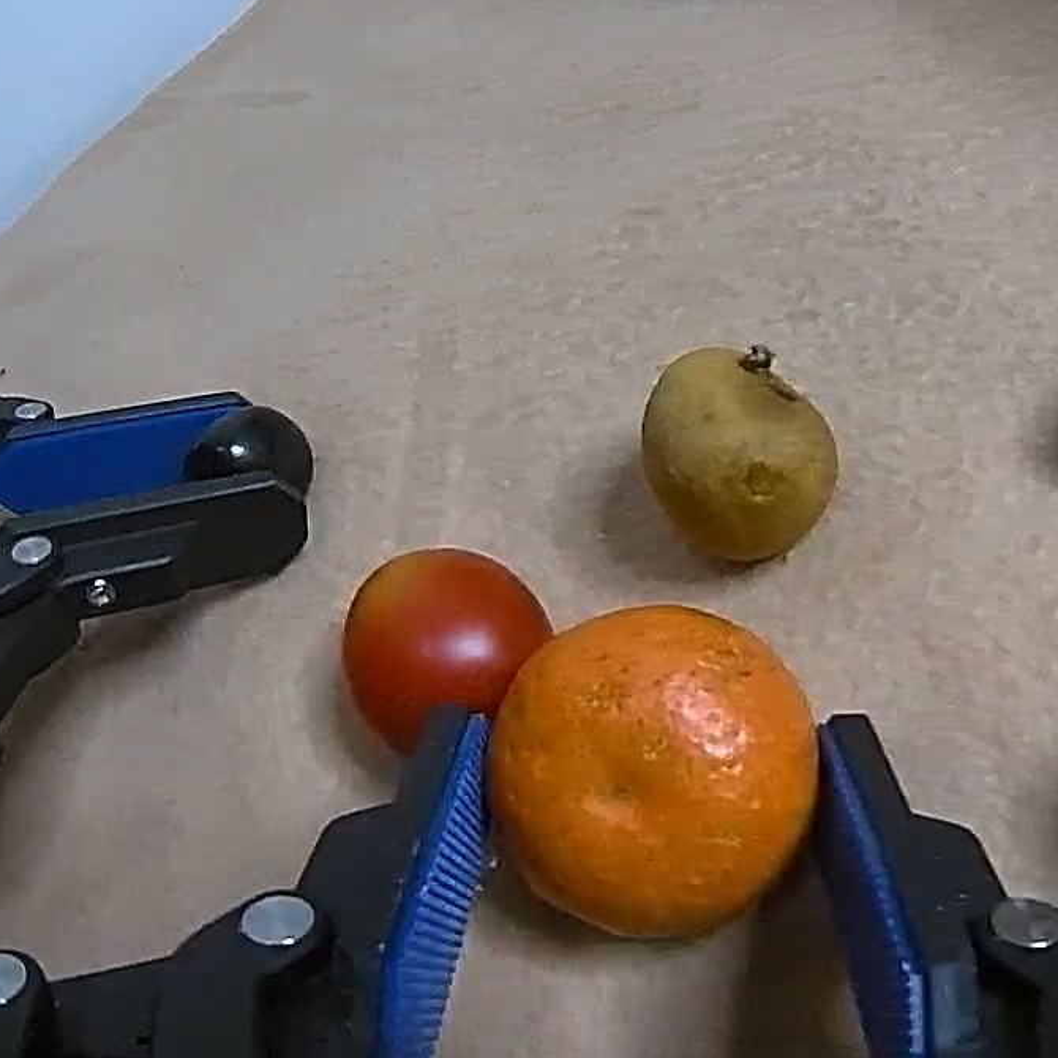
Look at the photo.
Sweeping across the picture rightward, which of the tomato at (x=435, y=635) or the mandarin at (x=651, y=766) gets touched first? the tomato
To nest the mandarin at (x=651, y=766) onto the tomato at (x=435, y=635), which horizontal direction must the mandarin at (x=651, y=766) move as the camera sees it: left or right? left
